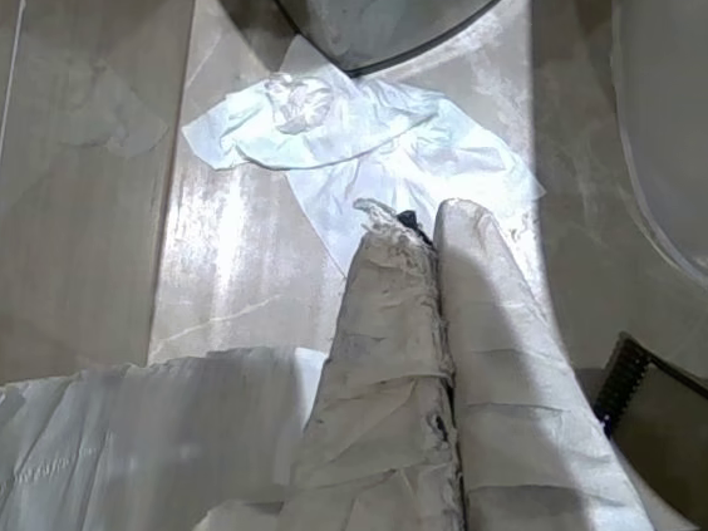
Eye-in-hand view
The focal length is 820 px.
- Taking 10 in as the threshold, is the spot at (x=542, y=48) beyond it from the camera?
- yes
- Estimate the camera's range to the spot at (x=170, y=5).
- 22.3 in
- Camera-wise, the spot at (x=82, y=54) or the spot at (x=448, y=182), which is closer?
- the spot at (x=82, y=54)
